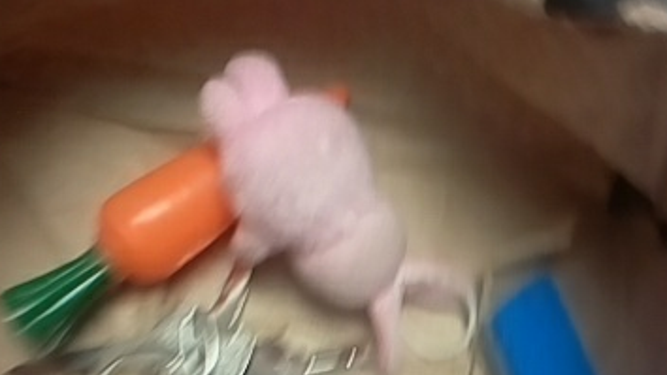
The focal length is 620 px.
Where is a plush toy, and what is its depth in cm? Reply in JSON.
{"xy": [308, 202], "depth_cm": 17.0}
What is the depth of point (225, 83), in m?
0.182
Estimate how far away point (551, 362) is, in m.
0.189
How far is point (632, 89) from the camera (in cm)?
15.0
